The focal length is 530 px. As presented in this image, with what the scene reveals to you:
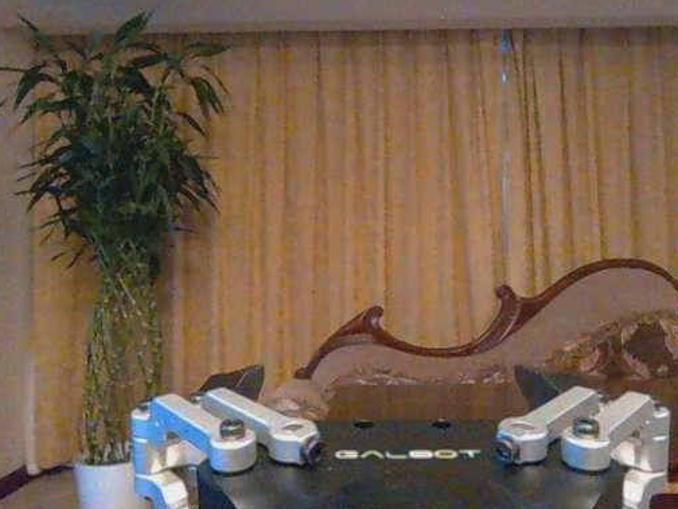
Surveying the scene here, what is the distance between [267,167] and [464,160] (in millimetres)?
1033

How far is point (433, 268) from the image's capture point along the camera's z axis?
2.741 meters

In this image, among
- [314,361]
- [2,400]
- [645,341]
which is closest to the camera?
[645,341]

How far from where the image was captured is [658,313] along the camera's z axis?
76.11 inches

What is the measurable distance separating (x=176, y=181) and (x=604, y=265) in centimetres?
183.2

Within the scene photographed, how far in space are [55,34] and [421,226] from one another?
209.0 cm

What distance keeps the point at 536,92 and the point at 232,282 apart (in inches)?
74.66

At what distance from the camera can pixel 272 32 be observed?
9.266ft

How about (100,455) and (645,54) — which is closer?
(100,455)

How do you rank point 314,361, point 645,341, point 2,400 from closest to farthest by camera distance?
point 645,341, point 314,361, point 2,400

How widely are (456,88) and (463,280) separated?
1015 millimetres

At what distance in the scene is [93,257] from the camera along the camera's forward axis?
100.72 inches

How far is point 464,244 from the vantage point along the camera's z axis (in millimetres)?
2713

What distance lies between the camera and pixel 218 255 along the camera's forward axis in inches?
109.95

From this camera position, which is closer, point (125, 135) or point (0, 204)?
point (125, 135)

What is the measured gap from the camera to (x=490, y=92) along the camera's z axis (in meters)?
2.754

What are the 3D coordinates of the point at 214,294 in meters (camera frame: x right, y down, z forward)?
(-0.644, 0.206, 2.780)

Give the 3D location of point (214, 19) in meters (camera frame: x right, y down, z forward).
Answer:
(-0.600, -1.135, 2.569)

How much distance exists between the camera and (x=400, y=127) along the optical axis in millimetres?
2768

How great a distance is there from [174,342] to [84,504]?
899mm

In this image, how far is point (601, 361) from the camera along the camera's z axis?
6.245 feet

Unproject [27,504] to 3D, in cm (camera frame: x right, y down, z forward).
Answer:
(-142.2, 114.2, 247.5)

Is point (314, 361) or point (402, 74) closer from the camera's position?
point (314, 361)
